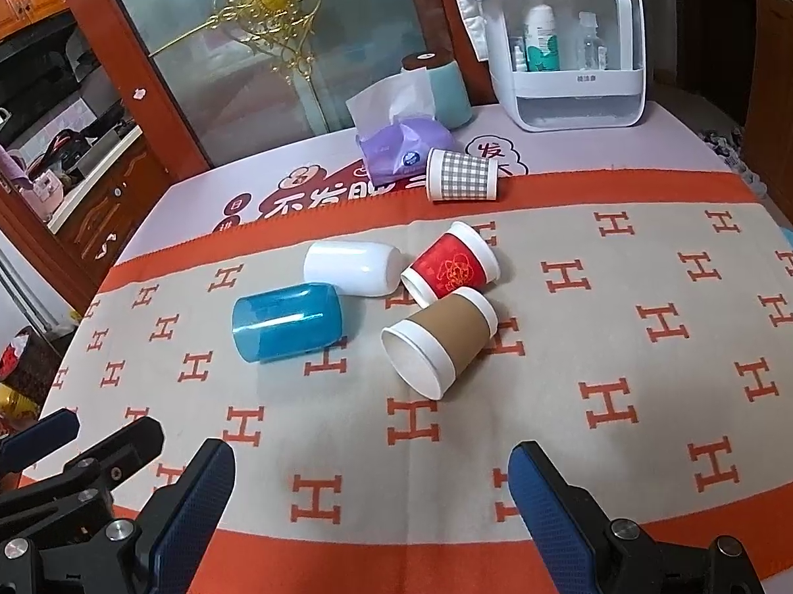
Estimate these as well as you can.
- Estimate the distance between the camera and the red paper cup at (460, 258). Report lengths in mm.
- 377 mm
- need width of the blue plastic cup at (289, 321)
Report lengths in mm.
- 72 mm
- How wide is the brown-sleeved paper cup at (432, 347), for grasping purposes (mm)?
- 63 mm
